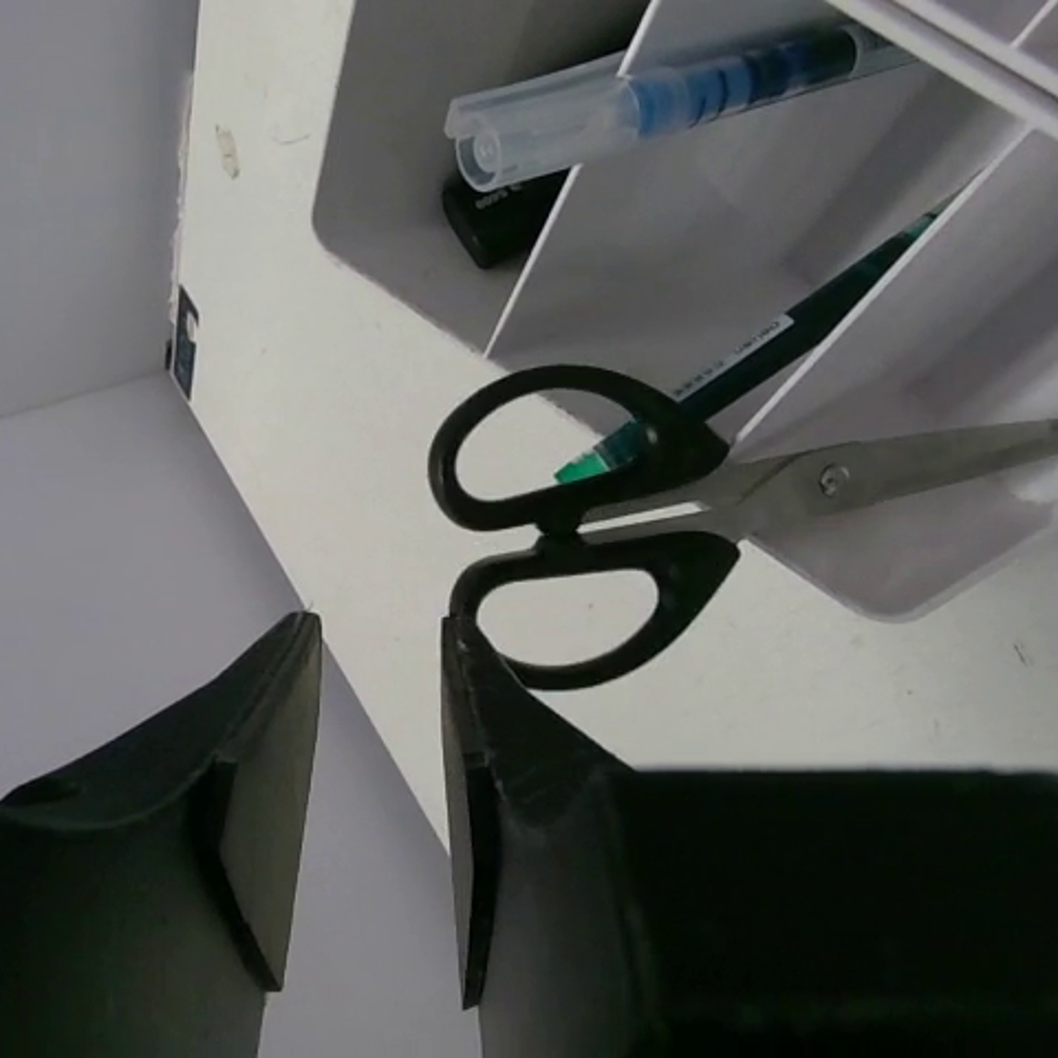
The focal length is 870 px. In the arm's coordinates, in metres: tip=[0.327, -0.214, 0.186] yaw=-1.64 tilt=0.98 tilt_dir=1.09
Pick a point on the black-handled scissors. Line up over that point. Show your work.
Black-handled scissors: at (686, 552)
Going straight down, the gripper lands at: (575, 549)
Error right in the picture ~ 0.012 m
Error up in the picture ~ -0.002 m
Picture right, in the arm's axes = (cos(yaw), sin(yaw)) = (cos(-1.64), sin(-1.64)) = (-0.069, -0.998)
Picture up, in the arm's axes = (-sin(yaw), cos(yaw)) = (0.998, -0.069)
Move = error right * picture right + error up * picture up = 0.012 * (-0.069, -0.998) + (-0.002) * (0.998, -0.069) = (-0.003, -0.012) m
Goal = tip + move = (0.327, -0.214) + (-0.003, -0.012) = (0.324, -0.226) m
Length of the move = sqrt((-0.003)**2 + (-0.012)**2) = 0.012 m
Already lined up (within 0.02 m)? 0.012 < 0.02, so yes
